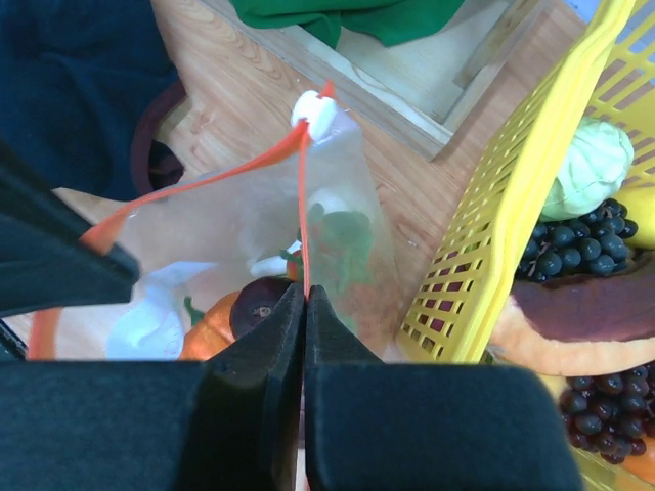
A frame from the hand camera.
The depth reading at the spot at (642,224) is 363 mm.
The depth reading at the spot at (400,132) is 426 mm.
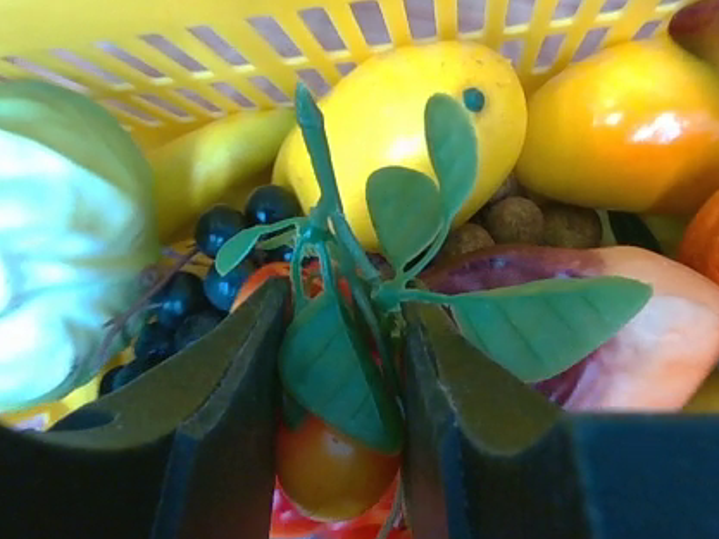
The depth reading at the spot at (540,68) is 243 mm.
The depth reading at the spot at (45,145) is 176 mm.
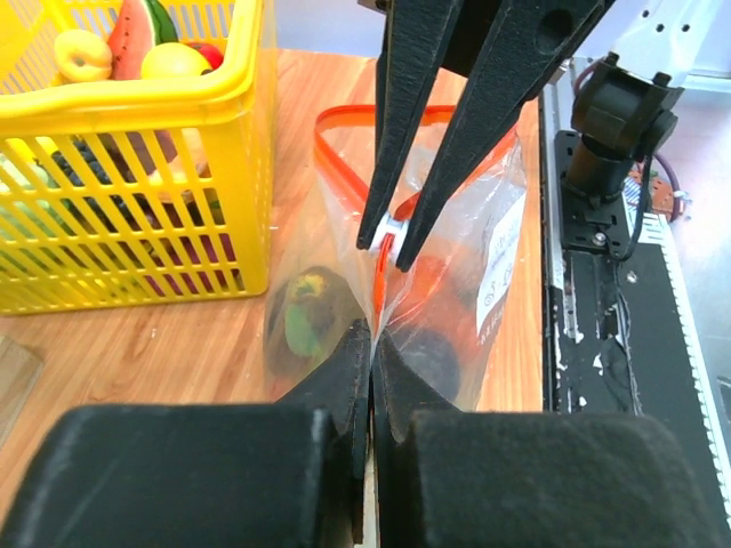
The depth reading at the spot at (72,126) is 228 mm.
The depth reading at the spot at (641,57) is 382 mm.
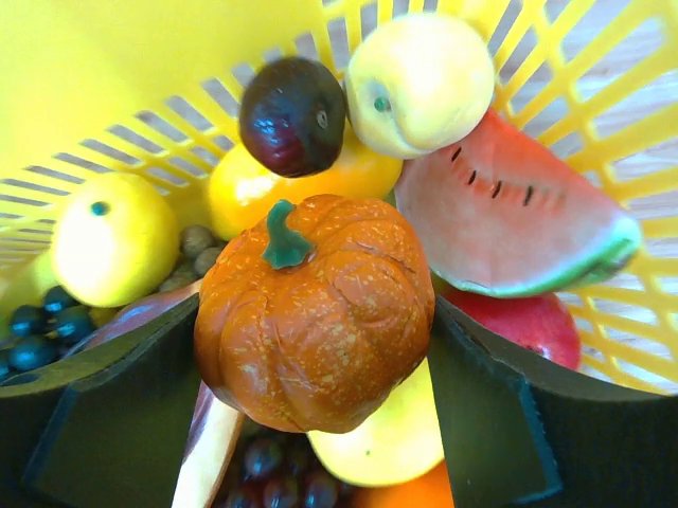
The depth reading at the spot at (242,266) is 123 mm.
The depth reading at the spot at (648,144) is 126 mm.
